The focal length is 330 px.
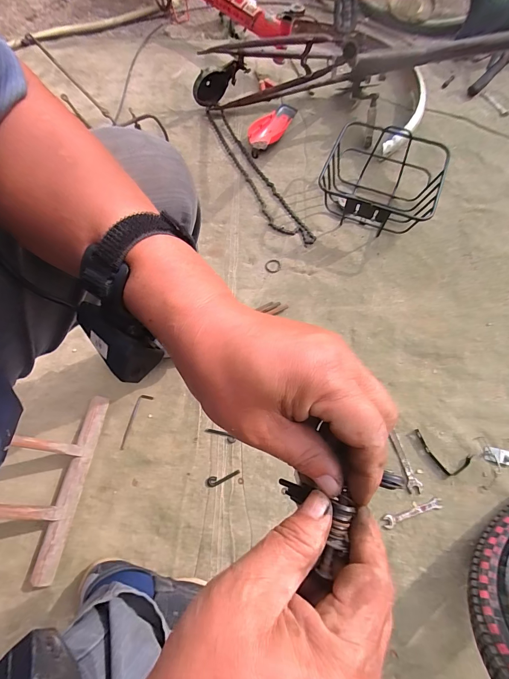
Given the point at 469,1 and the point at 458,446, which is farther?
the point at 469,1

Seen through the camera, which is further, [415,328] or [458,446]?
[415,328]

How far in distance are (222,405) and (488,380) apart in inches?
28.22

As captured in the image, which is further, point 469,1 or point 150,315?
point 469,1

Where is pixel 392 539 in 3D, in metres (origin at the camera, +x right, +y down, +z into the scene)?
(0.247, 0.358, 0.587)

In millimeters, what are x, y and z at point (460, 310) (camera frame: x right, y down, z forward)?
(456, -65, 725)

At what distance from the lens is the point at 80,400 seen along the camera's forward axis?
0.686 meters

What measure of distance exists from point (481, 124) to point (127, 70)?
106.5 centimetres

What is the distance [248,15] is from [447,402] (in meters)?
1.157

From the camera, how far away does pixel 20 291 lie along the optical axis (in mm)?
301

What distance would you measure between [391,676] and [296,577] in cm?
59.8

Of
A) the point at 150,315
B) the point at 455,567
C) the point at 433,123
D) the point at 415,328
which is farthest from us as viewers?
the point at 433,123

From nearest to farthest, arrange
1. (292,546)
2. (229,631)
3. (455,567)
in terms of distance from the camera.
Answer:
(229,631) < (292,546) < (455,567)

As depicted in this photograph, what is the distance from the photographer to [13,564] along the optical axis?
56.2 centimetres

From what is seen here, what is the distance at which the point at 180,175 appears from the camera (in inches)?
12.50

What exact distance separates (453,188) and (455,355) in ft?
1.405

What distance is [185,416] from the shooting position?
2.203 feet

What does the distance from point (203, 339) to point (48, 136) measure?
166mm

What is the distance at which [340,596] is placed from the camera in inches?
5.82

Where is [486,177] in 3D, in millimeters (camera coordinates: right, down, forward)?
(587, -410, 830)

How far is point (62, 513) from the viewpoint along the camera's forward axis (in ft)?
1.917

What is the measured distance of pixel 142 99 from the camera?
101.6cm

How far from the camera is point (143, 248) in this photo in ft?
0.624
